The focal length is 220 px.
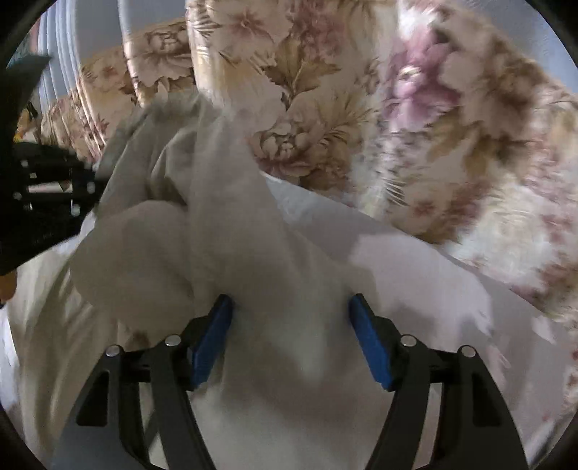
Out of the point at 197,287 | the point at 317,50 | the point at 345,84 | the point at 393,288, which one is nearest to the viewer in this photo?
the point at 197,287

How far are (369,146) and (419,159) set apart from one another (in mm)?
86

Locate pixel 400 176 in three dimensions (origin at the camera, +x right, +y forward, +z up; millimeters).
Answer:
(133, 236, 73)

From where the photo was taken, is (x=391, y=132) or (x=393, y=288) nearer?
(x=393, y=288)

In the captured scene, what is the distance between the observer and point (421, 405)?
4.1 cm

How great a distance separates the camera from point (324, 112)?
0.953 ft

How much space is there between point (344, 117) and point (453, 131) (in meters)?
0.172

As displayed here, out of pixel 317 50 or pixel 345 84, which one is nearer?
pixel 317 50

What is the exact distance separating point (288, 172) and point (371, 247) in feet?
0.640

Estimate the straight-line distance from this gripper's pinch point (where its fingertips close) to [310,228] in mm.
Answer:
109

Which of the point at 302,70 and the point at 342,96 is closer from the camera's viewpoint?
the point at 302,70

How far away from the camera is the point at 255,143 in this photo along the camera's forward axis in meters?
0.291

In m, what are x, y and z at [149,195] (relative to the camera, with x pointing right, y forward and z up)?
(-0.105, 0.140, 0.031)

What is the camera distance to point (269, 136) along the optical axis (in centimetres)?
29.0

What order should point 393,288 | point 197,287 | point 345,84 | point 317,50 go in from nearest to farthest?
1. point 197,287
2. point 393,288
3. point 317,50
4. point 345,84

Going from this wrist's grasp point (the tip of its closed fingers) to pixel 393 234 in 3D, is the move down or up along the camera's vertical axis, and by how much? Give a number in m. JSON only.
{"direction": "up", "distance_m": 0.040}

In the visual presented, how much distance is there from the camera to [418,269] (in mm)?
193

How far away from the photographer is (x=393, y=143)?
21.6 cm

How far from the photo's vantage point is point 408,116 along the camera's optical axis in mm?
178

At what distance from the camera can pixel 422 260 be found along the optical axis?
0.199 m

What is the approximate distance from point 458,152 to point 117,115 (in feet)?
2.262

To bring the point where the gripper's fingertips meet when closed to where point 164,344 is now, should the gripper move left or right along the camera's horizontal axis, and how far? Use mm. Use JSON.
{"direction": "left", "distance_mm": 48}

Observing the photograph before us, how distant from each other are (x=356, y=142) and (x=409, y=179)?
4.43 inches

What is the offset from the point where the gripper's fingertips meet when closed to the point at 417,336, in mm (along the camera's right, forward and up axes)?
(107, 24, -47)

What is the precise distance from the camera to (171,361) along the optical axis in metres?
0.060

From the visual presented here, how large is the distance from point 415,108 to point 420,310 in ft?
0.633

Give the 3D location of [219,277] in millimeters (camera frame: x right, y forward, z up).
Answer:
(-40, 119, -22)
